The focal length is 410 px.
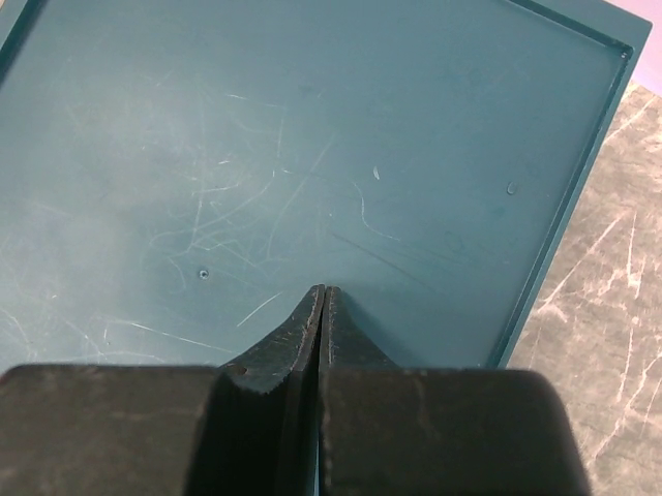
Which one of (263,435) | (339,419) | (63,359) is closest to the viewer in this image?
(339,419)

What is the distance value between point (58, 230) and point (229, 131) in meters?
0.075

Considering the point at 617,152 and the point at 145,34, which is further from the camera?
the point at 617,152

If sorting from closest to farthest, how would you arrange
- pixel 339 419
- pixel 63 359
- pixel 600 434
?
pixel 339 419 → pixel 63 359 → pixel 600 434

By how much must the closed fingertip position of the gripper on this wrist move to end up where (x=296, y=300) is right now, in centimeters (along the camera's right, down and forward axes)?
(-1.1, 0.2, 0.4)

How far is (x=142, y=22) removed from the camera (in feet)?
0.519

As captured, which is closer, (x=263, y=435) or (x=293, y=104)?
(x=263, y=435)

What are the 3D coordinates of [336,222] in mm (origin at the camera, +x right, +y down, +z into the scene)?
(-1, -9, 154)

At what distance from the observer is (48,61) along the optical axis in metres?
0.156

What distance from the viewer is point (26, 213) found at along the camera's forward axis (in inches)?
6.04

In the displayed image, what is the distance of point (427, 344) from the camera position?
0.151 m

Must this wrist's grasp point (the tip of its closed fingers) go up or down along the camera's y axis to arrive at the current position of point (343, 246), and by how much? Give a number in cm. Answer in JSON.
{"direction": "up", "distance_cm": 1.8}

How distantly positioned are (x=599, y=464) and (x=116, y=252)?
363 mm

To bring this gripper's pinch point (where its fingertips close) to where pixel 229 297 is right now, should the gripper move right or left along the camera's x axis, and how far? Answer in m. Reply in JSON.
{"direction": "left", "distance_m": 0.036}

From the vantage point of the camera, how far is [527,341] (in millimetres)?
314

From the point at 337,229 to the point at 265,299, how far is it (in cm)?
3.8

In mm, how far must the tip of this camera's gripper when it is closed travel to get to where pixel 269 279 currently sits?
22

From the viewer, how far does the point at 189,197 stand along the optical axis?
155 millimetres

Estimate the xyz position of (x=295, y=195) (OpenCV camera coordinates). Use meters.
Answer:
(-0.017, -0.019, 0.155)

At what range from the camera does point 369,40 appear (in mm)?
158

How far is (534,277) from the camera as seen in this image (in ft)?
0.497

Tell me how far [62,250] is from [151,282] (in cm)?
3.6

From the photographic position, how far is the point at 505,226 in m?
0.154

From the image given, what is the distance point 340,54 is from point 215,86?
5.0 centimetres

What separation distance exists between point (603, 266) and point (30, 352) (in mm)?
365

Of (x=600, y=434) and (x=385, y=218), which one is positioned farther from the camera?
(x=600, y=434)

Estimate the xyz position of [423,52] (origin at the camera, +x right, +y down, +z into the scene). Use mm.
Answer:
(33, -75, 157)
